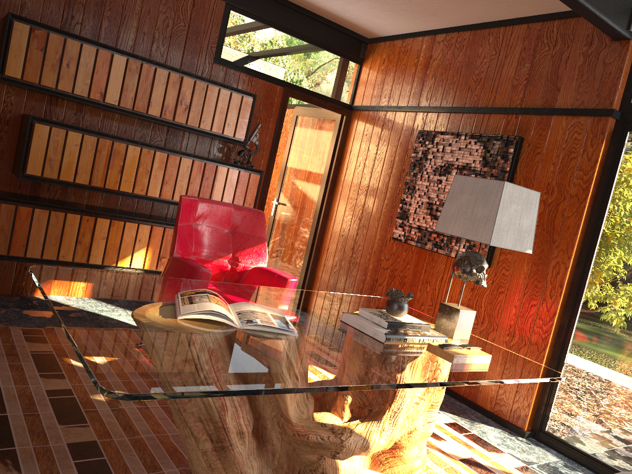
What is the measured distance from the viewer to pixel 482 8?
3658 millimetres

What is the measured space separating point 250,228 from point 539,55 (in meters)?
2.16

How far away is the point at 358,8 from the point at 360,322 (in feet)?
9.49

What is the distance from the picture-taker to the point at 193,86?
12.5ft

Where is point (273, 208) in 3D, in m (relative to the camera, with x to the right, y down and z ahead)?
(-0.43, -0.28, 5.52)

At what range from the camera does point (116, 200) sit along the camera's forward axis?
3.97m

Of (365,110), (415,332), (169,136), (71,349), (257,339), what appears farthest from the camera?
(365,110)

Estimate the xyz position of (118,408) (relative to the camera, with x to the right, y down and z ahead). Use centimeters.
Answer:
(-88, 77, 245)

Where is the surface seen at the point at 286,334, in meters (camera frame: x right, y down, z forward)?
(-0.11, 0.34, 1.93)

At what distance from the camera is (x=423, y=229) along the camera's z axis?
4.03 meters

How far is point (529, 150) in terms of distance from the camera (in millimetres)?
3485

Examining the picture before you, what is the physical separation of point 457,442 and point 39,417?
2050 mm

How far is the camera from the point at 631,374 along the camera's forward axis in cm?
291

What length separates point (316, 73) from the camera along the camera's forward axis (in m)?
4.73

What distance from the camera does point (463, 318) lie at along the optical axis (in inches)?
98.0

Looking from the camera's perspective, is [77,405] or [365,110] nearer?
[77,405]

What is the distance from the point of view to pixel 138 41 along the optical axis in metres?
3.84

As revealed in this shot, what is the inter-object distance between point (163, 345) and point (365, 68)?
396 cm

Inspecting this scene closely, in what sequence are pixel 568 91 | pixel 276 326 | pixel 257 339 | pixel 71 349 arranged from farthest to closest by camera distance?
pixel 568 91
pixel 71 349
pixel 276 326
pixel 257 339

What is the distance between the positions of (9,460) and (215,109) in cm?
267

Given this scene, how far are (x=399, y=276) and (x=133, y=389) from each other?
10.6 feet

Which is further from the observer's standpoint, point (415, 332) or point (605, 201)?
point (605, 201)

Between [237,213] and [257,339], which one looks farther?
[237,213]
